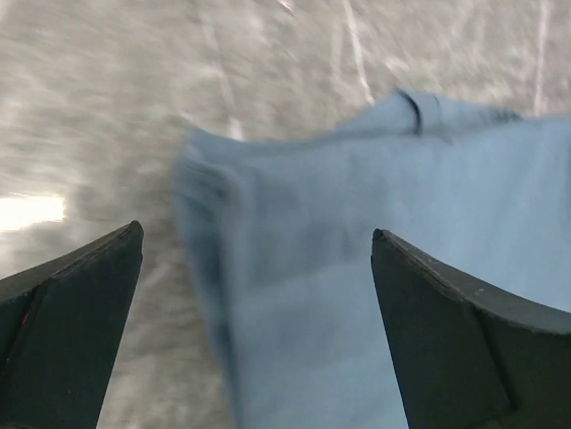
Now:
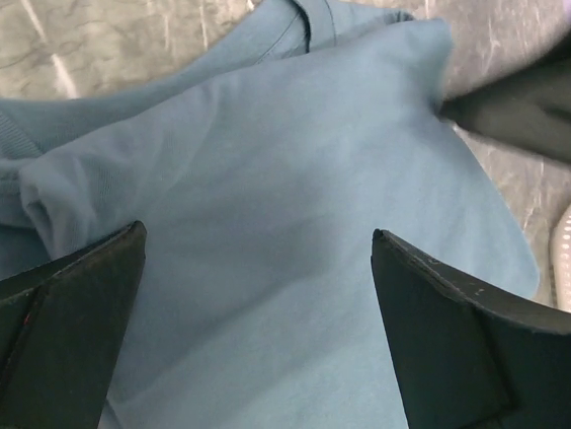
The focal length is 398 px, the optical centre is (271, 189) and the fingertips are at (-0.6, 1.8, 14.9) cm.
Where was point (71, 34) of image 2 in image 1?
[246, 106]
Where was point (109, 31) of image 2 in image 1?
[268, 107]
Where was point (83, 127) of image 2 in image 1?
[254, 155]
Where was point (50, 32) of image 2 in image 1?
[236, 105]
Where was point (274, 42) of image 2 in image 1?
[389, 124]
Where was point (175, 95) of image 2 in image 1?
[314, 148]
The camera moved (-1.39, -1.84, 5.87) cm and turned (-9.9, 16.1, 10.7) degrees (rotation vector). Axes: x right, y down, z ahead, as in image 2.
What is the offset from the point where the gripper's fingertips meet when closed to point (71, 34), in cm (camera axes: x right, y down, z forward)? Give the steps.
Same point in image 1: (246, 106)
Lens distortion: small
Without the rotation = (246, 106) rotated by (9.9, -16.1, -10.7) degrees = (100, 41)
Disparity in x = 100 - 71 = 29 px
Pixels from centre = 100 - 271 = -171 px
Depth = (focal length × move right - pixels from centre × move ahead) / disparity = (398 × (-1.39) - (-171) × 5.87) / 29 = (-553.22 - (-1003.77)) / 29 = 450.55 / 29 = 15.5 cm
Right of the camera ≈ -8.0 cm
Down from the camera ≈ -6.0 cm
From the fingertips = (right, down, depth) - fingertips = (-8.0, -6.0, 15.5) - (-0.6, 1.8, 14.9) = (-7.4, -7.8, 0.6) cm
Between the fingers? no
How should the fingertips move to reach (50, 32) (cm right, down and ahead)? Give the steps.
Same point in image 1: (236, 105)
Lens distortion: small, but the parallax is too slight for a reliable depth
Depth by eye ≈ 14.0 cm
Right of the camera = (x - centre x) × depth / focal length = (50 - 271) × 14.0 / 398 = -7.8 cm
Down from the camera = (y - centre y) × depth / focal length = (32 - 189) × 14.0 / 398 = -5.5 cm
From the fingertips = (right, down, depth) - fingertips = (-7.8, -5.5, 14.0) - (-0.6, 1.8, 14.9) = (-7.2, -7.3, -0.9) cm
Between the fingers? no
